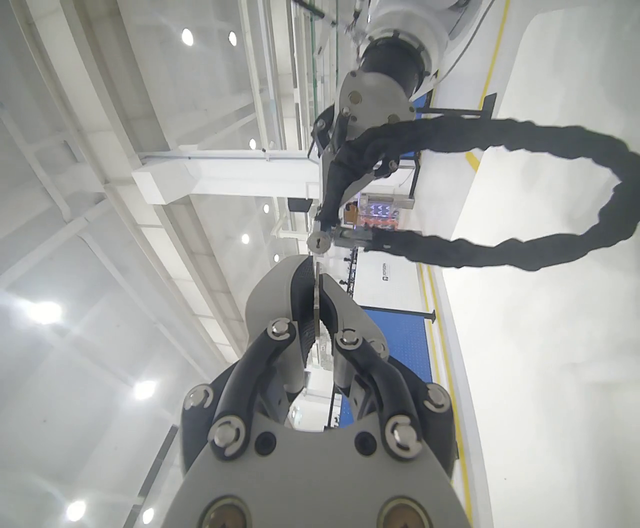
How far is the thin silver metal key at (316, 304) from me, looking through this camera?
(A) 55 millimeters
(B) 587 millimeters
(C) 121 millimeters
(D) 267 millimeters
=> (C) 121 millimeters
how far is the small silver cylindrical lock at (321, 244) from the thin silver metal key at (316, 304) in real life
(A) 71 millimeters
(B) 40 millimeters
=> (A) 71 millimeters
So how far away from us is the small silver cylindrical lock at (321, 244) in this picture?
(A) 948 millimeters
(B) 315 millimeters
(C) 181 millimeters
(D) 546 millimeters
=> (C) 181 millimeters
How far is the spot at pixel (445, 368) from me, looking through this camera?
(A) 4055 millimeters
(B) 11507 millimeters
(C) 2408 millimeters
(D) 6831 millimeters
=> (C) 2408 millimeters
Give me the depth of the spot at pixel (370, 15).
(A) 104 millimeters
(B) 191 millimeters
=> (B) 191 millimeters
Which of the two, the spot at pixel (124, 405) or the spot at pixel (292, 332), is further from the camera?
(A) the spot at pixel (124, 405)
(B) the spot at pixel (292, 332)
=> (A) the spot at pixel (124, 405)
Tell me how far it is between the spot at pixel (329, 183) and the spot at pixel (292, 332).
(A) 140 millimeters
(B) 38 millimeters
(C) 20 millimeters
(D) 73 millimeters
=> (A) 140 millimeters
Quick one: depth of the spot at pixel (329, 183)?
(A) 190 millimeters
(B) 411 millimeters
=> (A) 190 millimeters
